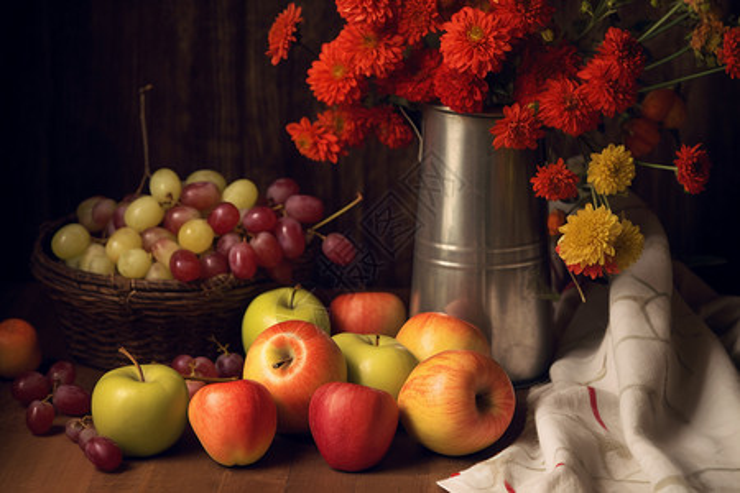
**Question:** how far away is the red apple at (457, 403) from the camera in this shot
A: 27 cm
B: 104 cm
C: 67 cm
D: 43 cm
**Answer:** B

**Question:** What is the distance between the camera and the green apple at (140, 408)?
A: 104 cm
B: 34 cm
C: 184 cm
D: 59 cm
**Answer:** A

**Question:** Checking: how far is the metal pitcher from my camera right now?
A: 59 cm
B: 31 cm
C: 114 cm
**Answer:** C

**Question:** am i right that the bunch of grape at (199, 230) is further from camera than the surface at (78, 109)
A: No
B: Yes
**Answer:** A

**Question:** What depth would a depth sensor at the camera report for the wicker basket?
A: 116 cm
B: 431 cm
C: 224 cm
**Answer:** A

